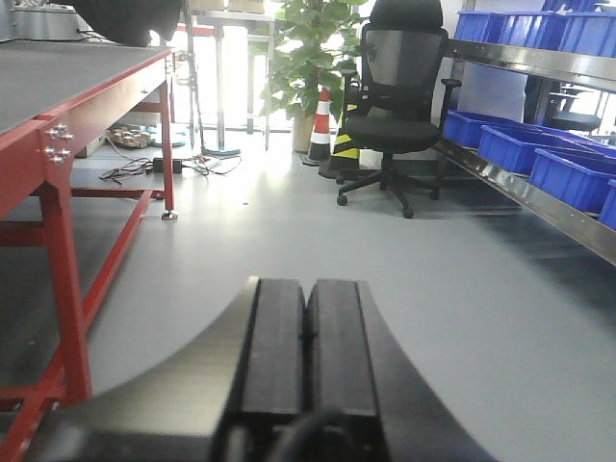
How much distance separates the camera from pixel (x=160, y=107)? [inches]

84.7 inches

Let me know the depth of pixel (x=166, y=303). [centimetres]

167.2 centimetres

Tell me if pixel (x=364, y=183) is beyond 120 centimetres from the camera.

Yes

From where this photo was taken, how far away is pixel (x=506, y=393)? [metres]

1.347 metres

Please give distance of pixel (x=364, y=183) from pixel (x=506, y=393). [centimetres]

150.3 centimetres

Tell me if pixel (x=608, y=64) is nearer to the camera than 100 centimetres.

No

